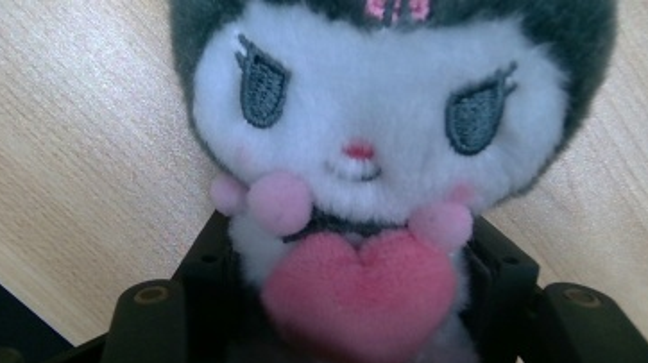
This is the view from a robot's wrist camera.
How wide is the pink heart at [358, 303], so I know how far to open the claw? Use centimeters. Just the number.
2.8

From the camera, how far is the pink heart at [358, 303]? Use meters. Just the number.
0.064

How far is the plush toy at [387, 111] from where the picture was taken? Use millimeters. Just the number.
56

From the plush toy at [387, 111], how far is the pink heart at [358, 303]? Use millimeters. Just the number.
31

